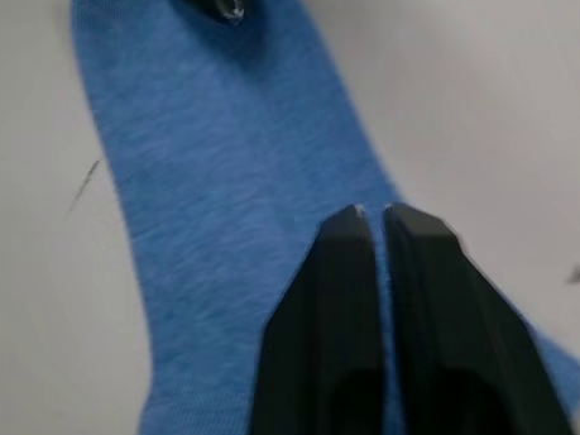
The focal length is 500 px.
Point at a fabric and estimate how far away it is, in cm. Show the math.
Pixel: (235, 142)
Edges: (122, 203), (380, 168)
Size in pixels = √((380 − 122)² + (203 − 168)²) = 260 px
Physical size ≈ 7.6 cm
Depth = focal length × physical size / size in pixels = 500 × 7.6 / 260 = 14.6 cm
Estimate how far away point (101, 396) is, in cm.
12.2
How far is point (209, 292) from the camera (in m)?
0.125
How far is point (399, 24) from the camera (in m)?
0.197
